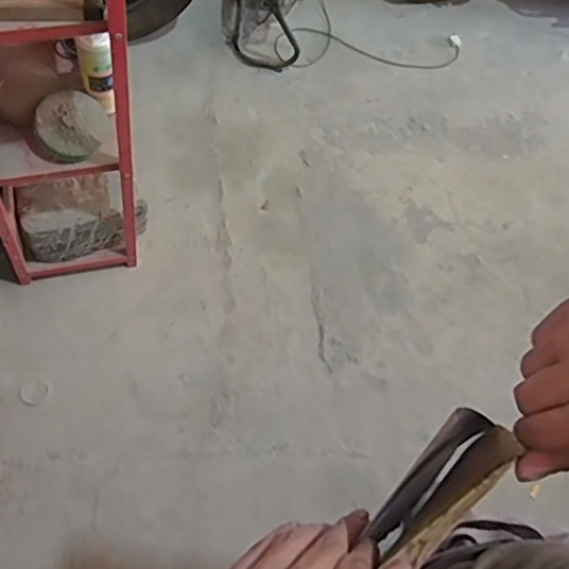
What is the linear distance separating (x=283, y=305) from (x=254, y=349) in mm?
142

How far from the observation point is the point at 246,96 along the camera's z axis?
1.82m

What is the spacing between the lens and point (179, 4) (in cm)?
171.6

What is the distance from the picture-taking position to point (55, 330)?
1.39m

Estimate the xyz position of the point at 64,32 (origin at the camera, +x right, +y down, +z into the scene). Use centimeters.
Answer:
(-32.8, -37.6, 82.8)

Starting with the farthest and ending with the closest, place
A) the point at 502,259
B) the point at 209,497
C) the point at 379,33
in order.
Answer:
the point at 379,33 → the point at 502,259 → the point at 209,497

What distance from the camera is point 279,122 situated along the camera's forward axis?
1.78 m

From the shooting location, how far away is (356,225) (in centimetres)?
167.0

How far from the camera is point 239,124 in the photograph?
177.1cm

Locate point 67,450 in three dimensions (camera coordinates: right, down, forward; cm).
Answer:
(-46.2, 34.6, 130.8)

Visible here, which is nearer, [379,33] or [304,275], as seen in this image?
[304,275]

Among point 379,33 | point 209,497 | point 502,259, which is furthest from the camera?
point 379,33

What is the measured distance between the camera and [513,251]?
68.51 inches

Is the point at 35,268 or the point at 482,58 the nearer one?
the point at 35,268

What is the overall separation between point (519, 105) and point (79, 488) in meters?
1.66

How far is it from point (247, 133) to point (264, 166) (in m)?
0.12

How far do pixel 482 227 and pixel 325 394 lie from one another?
2.179 ft

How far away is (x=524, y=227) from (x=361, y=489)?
0.86 meters

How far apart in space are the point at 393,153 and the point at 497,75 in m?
0.53

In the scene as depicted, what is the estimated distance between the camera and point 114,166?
3.859 ft

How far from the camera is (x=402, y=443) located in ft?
4.76

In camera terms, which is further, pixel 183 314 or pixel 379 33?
pixel 379 33

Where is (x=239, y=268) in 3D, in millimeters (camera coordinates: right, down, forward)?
(-120, -47, 1581)
